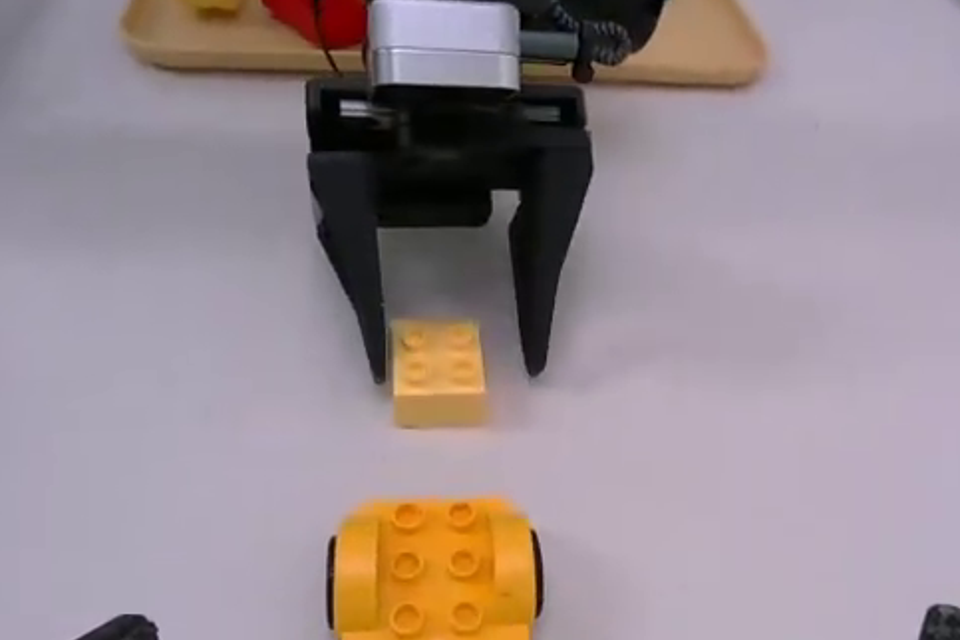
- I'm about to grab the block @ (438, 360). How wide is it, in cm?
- In reality, the block @ (438, 360) is 3.2 cm wide.
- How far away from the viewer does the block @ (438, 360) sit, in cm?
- The block @ (438, 360) appears at a camera distance of 27.9 cm.
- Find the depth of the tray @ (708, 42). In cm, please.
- Looking through the camera, the tray @ (708, 42) is about 50.1 cm away.
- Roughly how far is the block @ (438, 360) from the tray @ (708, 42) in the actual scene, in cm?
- The distance from the block @ (438, 360) to the tray @ (708, 42) is 33.8 cm.
